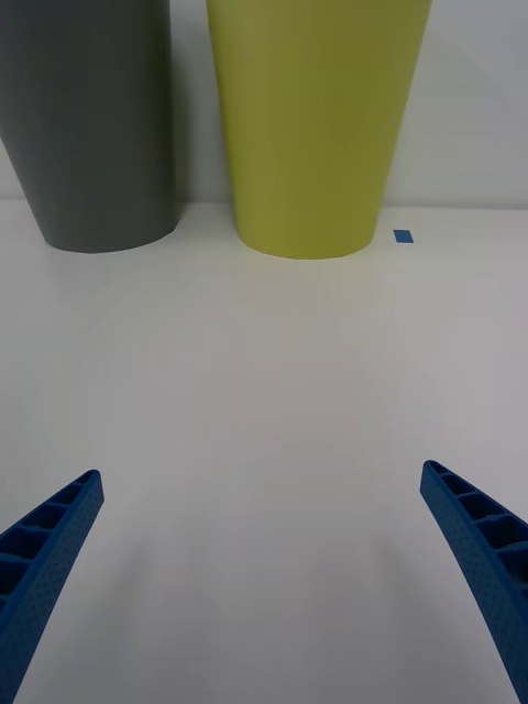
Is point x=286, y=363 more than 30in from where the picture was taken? No
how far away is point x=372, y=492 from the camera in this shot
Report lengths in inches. Depth: 8.8in.
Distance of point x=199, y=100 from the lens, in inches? It's about 20.4in away.
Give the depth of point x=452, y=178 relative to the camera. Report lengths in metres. Somewhere near 0.551m.
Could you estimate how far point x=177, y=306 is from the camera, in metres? Depth: 0.372m.
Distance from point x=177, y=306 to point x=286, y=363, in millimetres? I get 121mm.
